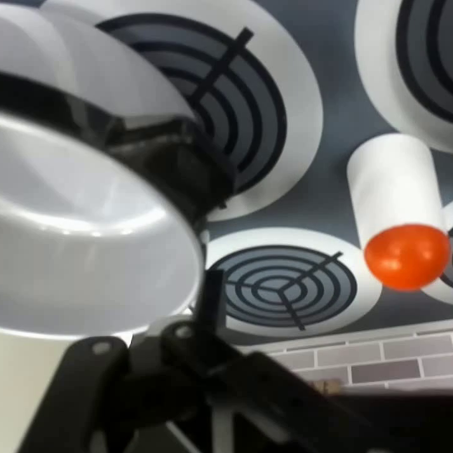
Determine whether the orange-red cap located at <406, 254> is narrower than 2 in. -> yes
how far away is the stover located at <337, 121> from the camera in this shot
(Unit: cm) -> The stover located at <337, 121> sits about 18.1 cm away.
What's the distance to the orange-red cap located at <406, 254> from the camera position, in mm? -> Close to 159 mm.
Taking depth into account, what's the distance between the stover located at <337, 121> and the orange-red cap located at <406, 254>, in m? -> Roughly 0.059 m.
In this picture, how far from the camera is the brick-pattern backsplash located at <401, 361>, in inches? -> It's 11.7 in away.
